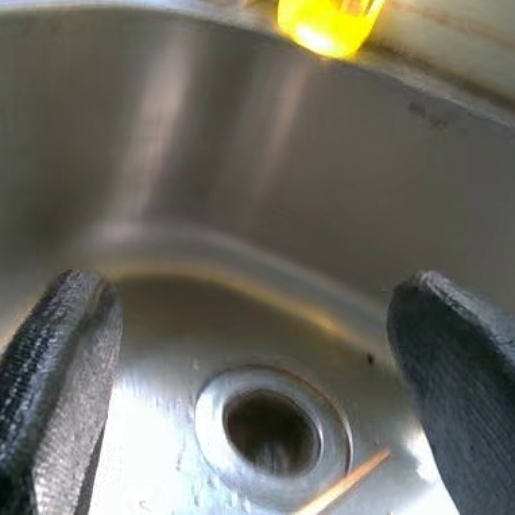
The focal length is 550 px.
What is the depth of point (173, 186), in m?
0.417
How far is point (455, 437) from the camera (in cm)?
7.9
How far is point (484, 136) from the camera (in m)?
0.356
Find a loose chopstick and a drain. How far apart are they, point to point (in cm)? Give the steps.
Loose chopstick: pixel (304, 512), depth ≈ 32.2 cm
Drain: pixel (274, 429), depth ≈ 36.5 cm
Gap in the image plane ≈ 3.7 cm
Depth gap = 36.5 - 32.2 = 4.3 cm
Distance = √(gap in the image plane² + depth gap²) = √(3.7² + 4.3²) = 5.7 cm
